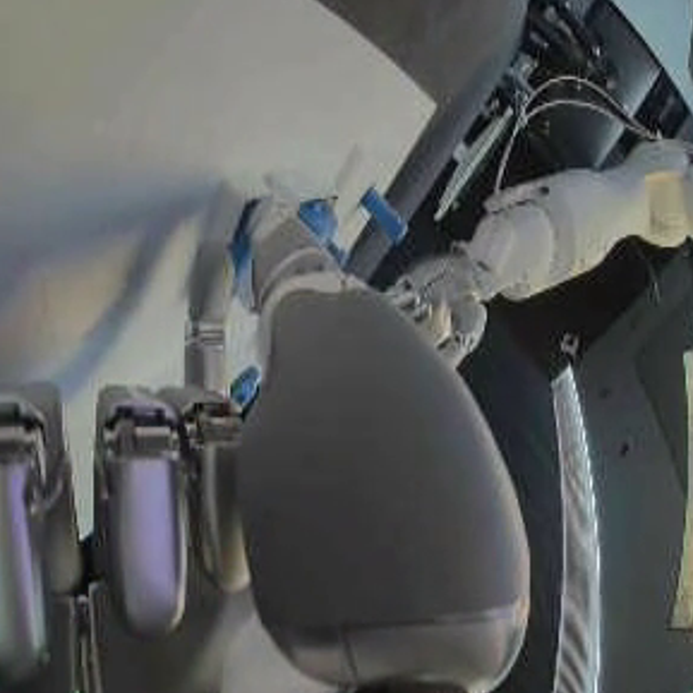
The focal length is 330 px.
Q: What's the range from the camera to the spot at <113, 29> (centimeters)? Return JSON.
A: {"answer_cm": 4.6}
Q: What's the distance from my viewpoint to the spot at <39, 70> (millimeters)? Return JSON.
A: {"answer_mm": 36}
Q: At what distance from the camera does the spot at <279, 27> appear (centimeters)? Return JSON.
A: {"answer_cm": 9.0}
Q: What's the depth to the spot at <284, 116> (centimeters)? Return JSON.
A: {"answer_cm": 12.5}
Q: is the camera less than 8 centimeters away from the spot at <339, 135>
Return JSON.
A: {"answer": false}
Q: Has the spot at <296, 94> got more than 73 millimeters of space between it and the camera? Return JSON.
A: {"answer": true}
